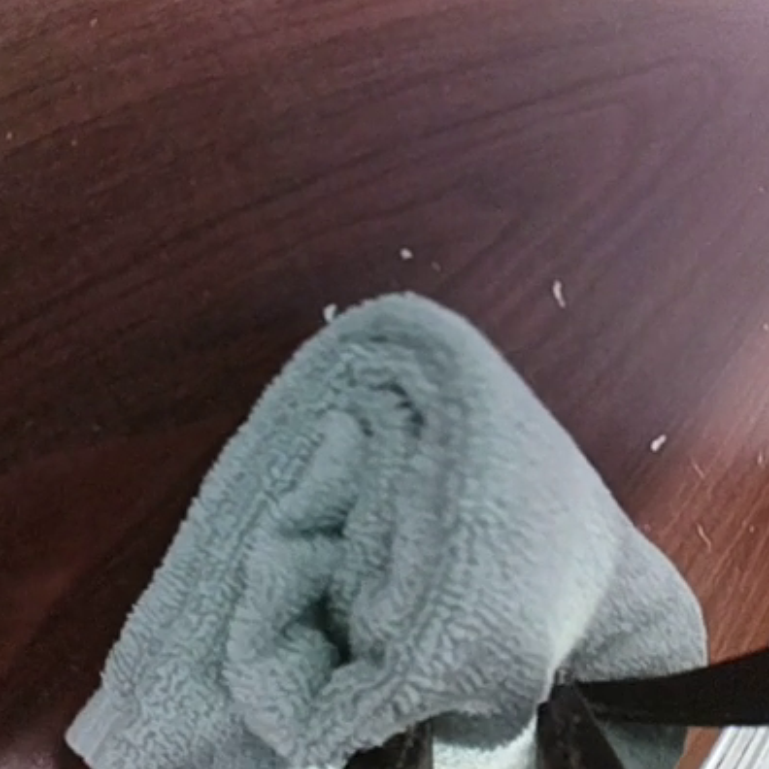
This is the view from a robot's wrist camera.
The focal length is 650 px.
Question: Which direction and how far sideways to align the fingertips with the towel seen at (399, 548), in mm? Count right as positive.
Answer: -12

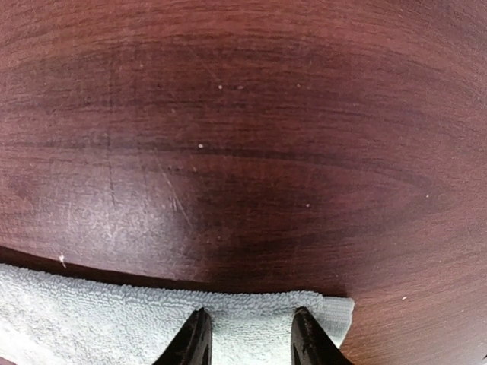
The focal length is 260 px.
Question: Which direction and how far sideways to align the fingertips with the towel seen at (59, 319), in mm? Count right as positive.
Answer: -93

